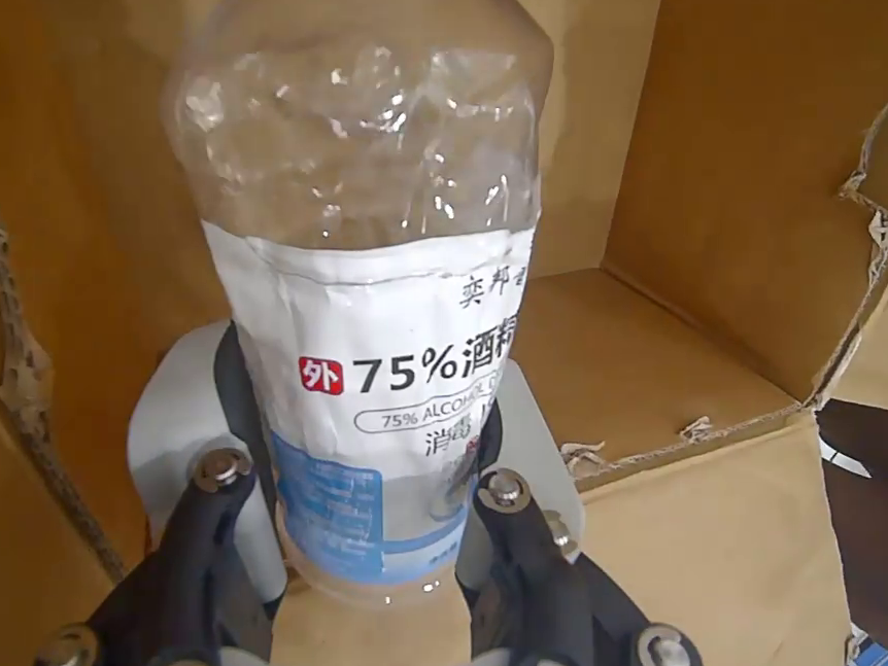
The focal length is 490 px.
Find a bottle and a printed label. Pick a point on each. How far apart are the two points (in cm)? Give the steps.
Bottle: pixel (353, 107), depth ≈ 6.4 cm
Printed label: pixel (376, 356), depth ≈ 8.0 cm
Difference in the image plane ≈ 3.2 cm
Depth difference = 8.0 - 6.4 = 1.6 cm
Total distance = sqrt(difference in the image plane^2 + depth difference^2) = sqrt(3.2^2 + 1.6^2) = 3.6 cm
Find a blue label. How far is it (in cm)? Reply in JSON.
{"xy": [331, 503], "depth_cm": 10.4}
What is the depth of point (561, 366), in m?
0.239
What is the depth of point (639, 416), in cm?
20.8
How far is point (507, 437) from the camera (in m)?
0.104
